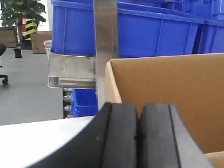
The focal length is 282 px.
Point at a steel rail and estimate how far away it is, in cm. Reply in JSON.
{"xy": [71, 71], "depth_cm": 84.0}
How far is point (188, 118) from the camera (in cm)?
50.8
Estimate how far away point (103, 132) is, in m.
0.087
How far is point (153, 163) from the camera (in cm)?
7.5
